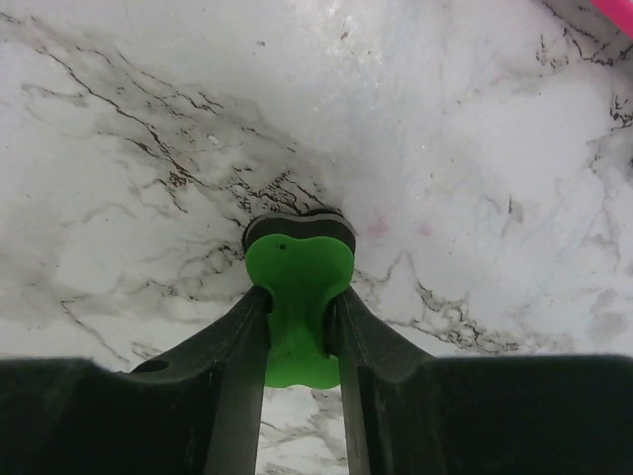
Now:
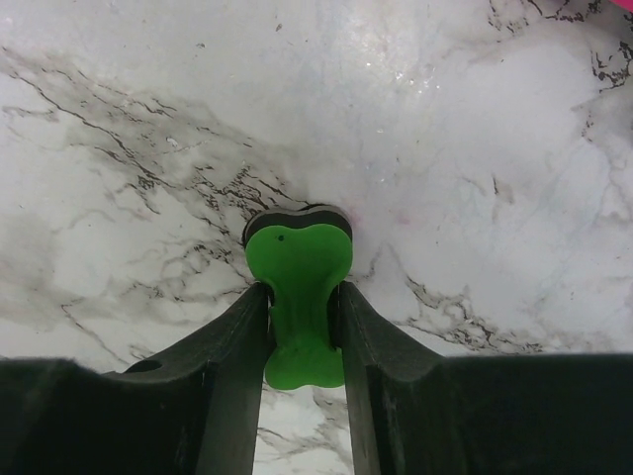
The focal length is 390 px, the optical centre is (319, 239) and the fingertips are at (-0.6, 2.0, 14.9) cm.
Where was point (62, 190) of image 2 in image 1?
[81, 181]
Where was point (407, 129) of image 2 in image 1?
[446, 148]
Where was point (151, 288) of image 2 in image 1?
[166, 286]
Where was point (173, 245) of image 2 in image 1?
[196, 245]
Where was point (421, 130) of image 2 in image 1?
[458, 150]
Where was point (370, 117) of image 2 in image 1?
[415, 133]
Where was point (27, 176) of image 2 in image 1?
[41, 163]
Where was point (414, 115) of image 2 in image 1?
[455, 135]
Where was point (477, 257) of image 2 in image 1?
[481, 268]
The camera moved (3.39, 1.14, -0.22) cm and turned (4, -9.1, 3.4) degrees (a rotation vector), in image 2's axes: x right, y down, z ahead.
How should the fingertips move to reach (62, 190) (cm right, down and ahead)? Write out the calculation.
In image 1: (81, 181)
Lens distortion: small
Corrected for the turn = (81, 181) rotated by (-4, 9.1, -3.4) degrees = (158, 223)
Shift in x = 158 - 62 = 96 px
Pixels from centre = 158 - 319 = -161 px
Depth = (focal length · move right - pixels from centre · move ahead) / shift = (390 · 3.39 - (-161) · (-0.22)) / 96 = (1322.1 - 35.42) / 96 = 1286.68 / 96 = 13.4 cm
Right of the camera = (x - centre x) · depth / focal length = (62 - 319) · 13.4 / 390 = -8.8 cm
Down from the camera = (y - centre y) · depth / focal length = (190 - 239) · 13.4 / 390 = -1.7 cm
Offset = (right, down, depth) - fingertips = (-8.8, -1.7, 13.4) - (-0.6, 2.0, 14.9) = (-8.2, -3.7, -1.5) cm
If I closed now, would that point be between the fingertips? no
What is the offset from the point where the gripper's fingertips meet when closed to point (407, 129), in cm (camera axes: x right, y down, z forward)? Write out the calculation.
In image 1: (446, 148)
Lens distortion: small
Corrected for the turn = (446, 148) rotated by (-4, 9.1, -3.4) degrees = (511, 162)
Shift in x = 511 - 407 = 104 px
Pixels from centre = 511 - 319 = 192 px
Depth = (focal length · move right - pixels from centre · move ahead) / shift = (390 · 3.39 - 192 · (-0.22)) / 104 = (1322.1 - (-42.24)) / 104 = 1364.34 / 104 = 13.1 cm
Right of the camera = (x - centre x) · depth / focal length = (407 - 319) · 13.1 / 390 = 3.0 cm
Down from the camera = (y - centre y) · depth / focal length = (129 - 239) · 13.1 / 390 = -3.7 cm
Offset = (right, down, depth) - fingertips = (3.0, -3.7, 13.1) - (-0.6, 2.0, 14.9) = (3.6, -5.7, -1.8) cm
If I closed now, would that point be between the fingertips? no
